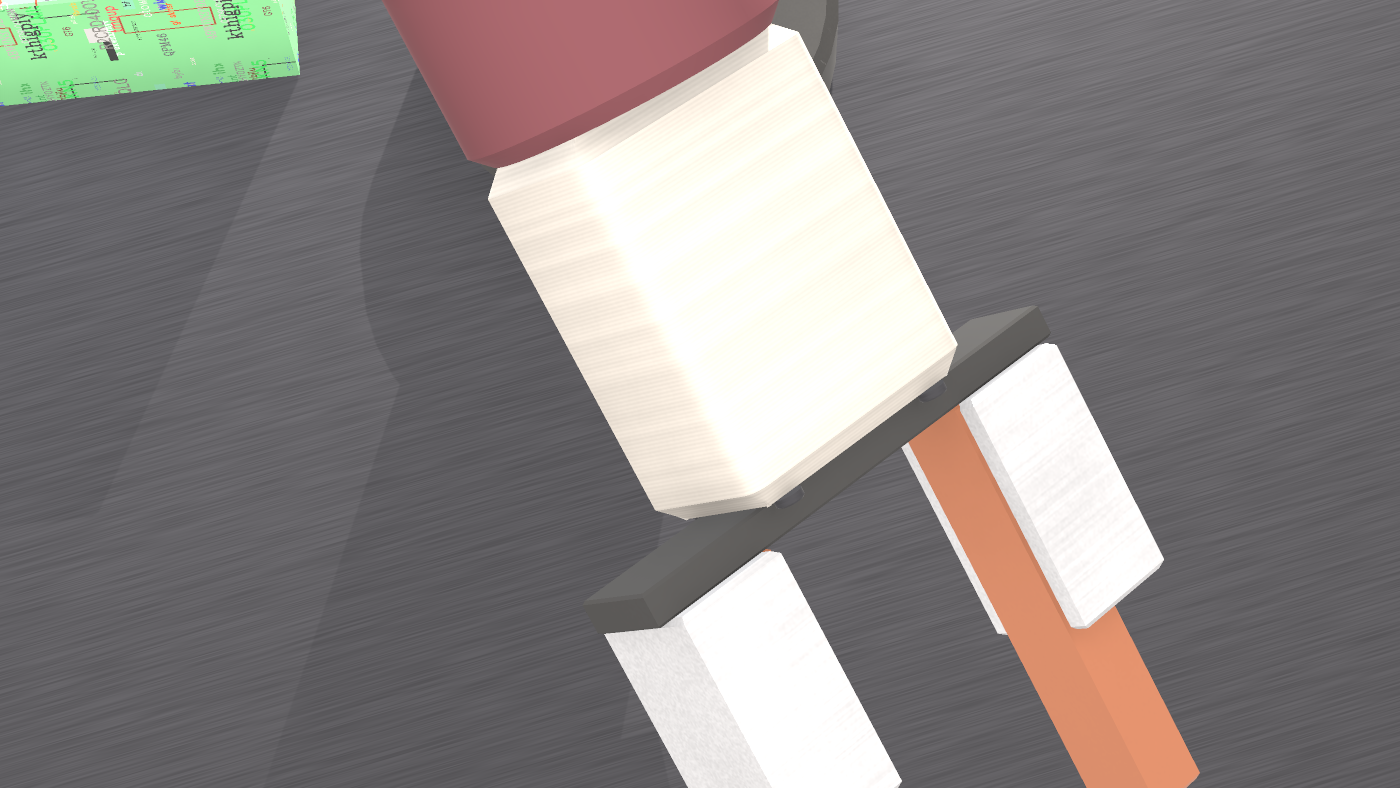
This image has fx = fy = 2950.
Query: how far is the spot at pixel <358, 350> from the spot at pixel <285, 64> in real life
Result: 10.2 cm
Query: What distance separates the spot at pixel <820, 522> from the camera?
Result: 90.8 cm
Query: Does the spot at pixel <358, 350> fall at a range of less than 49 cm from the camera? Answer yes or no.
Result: No
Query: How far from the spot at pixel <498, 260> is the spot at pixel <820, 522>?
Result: 13.5 cm
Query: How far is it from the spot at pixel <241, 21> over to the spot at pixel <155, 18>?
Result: 2.7 cm
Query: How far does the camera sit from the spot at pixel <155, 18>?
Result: 92.5 cm
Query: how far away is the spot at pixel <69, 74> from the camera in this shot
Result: 95.1 cm
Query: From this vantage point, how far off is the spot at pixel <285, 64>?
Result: 96.1 cm
